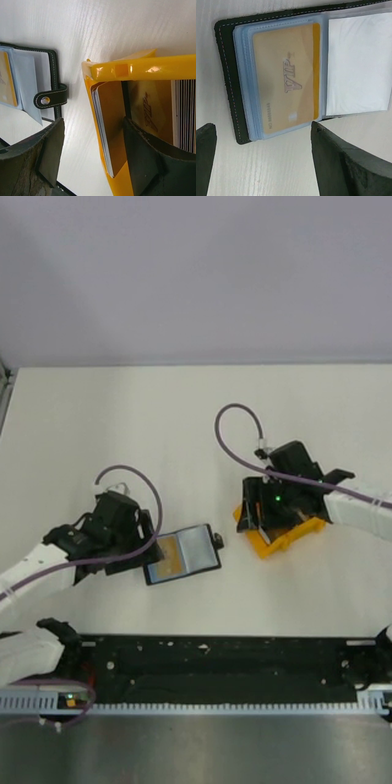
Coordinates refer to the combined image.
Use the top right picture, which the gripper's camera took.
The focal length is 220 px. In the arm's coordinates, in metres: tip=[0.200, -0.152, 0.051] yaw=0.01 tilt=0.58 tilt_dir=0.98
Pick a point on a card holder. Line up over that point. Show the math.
Card holder: pixel (230, 77)
Spot straight below the gripper: (250, 110)
Error right in the picture ≈ -0.014 m
Error up in the picture ≈ 0.028 m
Picture right, in the arm's axes = (cos(yaw), sin(yaw)) = (cos(0.01), sin(0.01)) = (1.000, 0.010)
Picture up, in the arm's axes = (-sin(yaw), cos(yaw)) = (-0.010, 1.000)
Move = error right × picture right + error up × picture up = -0.014 × (1.000, 0.010) + 0.028 × (-0.010, 1.000) = (-0.014, 0.028) m
New position = tip + move = (0.200, -0.152) + (-0.014, 0.028) = (0.186, -0.124) m
Distance to move = √((-0.014)² + 0.028²) = 0.031 m
Lined up already (within 0.02 m)? 0.031 ≥ 0.02, so no
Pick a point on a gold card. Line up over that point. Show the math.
Gold card: pixel (286, 80)
Spot straight below the gripper: (250, 110)
Error right in the picture ≈ 0.030 m
Error up in the picture ≈ 0.022 m
Picture right, in the arm's axes = (cos(yaw), sin(yaw)) = (cos(0.01), sin(0.01)) = (1.000, 0.010)
Picture up, in the arm's axes = (-sin(yaw), cos(yaw)) = (-0.010, 1.000)
Move = error right × picture right + error up × picture up = 0.030 × (1.000, 0.010) + 0.022 × (-0.010, 1.000) = (0.030, 0.022) m
New position = tip + move = (0.200, -0.152) + (0.030, 0.022) = (0.230, -0.130) m
Distance to move = √(0.030² + 0.022²) = 0.037 m
Lined up already (within 0.02 m)? 0.037 ≥ 0.02, so no
